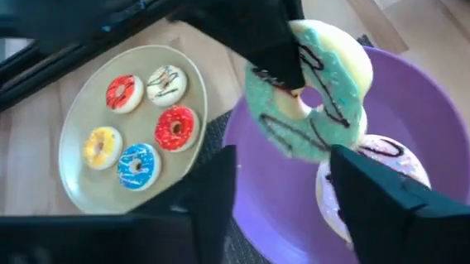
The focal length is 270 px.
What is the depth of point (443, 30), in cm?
24.9
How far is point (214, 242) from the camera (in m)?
0.072
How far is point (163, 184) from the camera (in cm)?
27.7
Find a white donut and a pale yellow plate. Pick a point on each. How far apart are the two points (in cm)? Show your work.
White donut: at (395, 158), depth ≈ 19.5 cm
Pale yellow plate: at (83, 98), depth ≈ 33.6 cm
Gap in the image plane ≈ 32.6 cm
Depth gap = 33.6 − 19.5 = 14.1 cm
Distance = √(gap in the image plane² + depth gap²) = √(32.6² + 14.1²) = 35.5 cm
